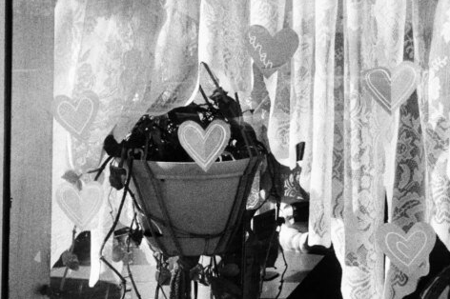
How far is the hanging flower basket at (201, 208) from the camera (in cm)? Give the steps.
Edge pixels: (129, 186), (252, 186)
Actual span ≈ 36.0 cm
Apparent span = 252 − 129 = 123 px
Focal length ≈ 860 px
Depth = focal length × actual span / apparent span = 860 × 36.0 / 123 = 251.7 cm
